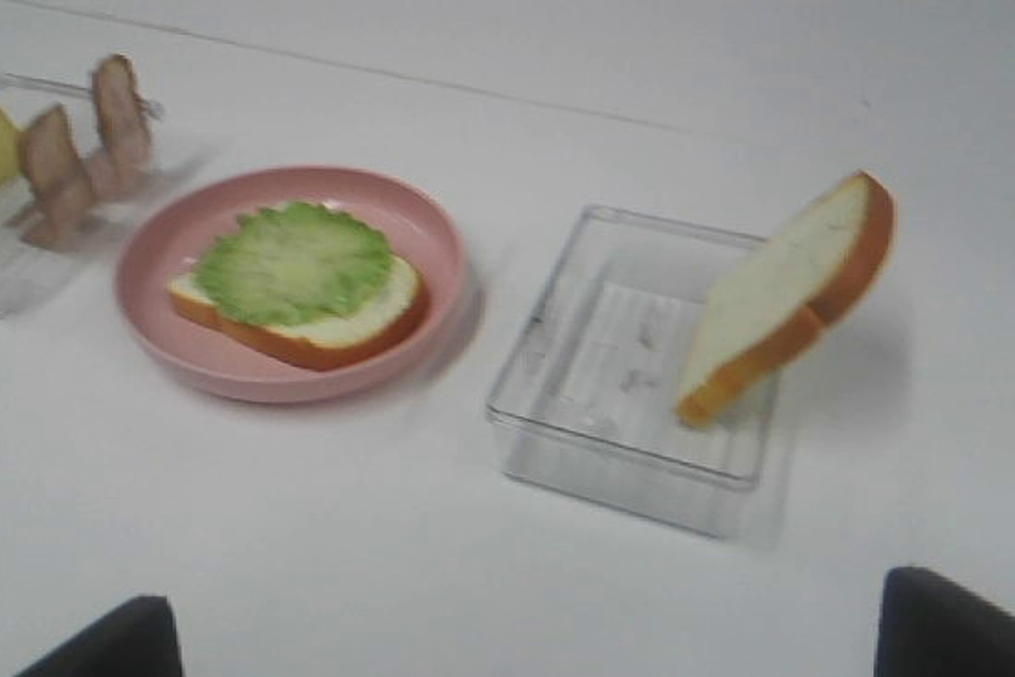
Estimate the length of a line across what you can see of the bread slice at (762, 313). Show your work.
True span ≈ 13.8 cm
Edge pixels: (679, 385), (893, 203)
Apparent span = sqrt((893 - 679)^2 + (385 - 203)^2) = 281 px
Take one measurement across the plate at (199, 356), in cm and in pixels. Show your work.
True span ≈ 19.8 cm
Edge pixels: (116, 285), (463, 285)
Apparent span = 463 - 116 = 347 px
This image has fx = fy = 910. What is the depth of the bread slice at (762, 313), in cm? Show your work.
Distance from the camera = focal length * true span / apparent span = 910 * 13.8 / 281 = 44.7 cm
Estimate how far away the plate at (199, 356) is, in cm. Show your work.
Distance from the camera = focal length * true span / apparent span = 910 * 19.8 / 347 = 51.9 cm
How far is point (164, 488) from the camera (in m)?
0.464
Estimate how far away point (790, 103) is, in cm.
75.0
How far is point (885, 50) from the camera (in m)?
0.817
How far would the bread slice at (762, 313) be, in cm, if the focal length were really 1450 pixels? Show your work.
Distance from the camera = focal length * true span / apparent span = 1450 * 13.8 / 281 = 71.2 cm
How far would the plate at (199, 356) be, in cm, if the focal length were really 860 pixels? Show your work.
Distance from the camera = focal length * true span / apparent span = 860 * 19.8 / 347 = 49.1 cm
